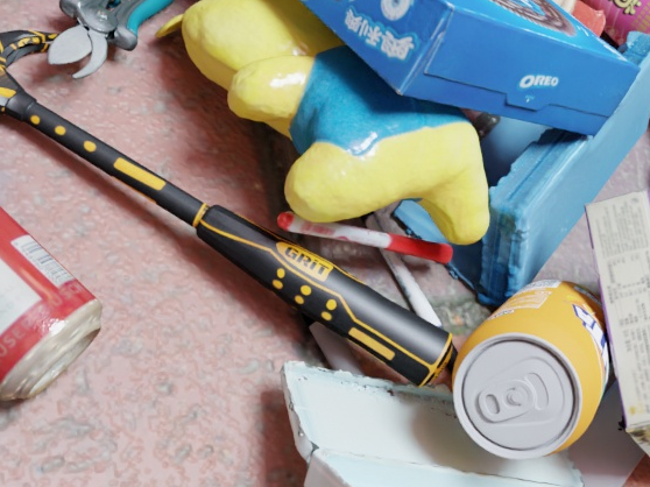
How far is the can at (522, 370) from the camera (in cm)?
61.3
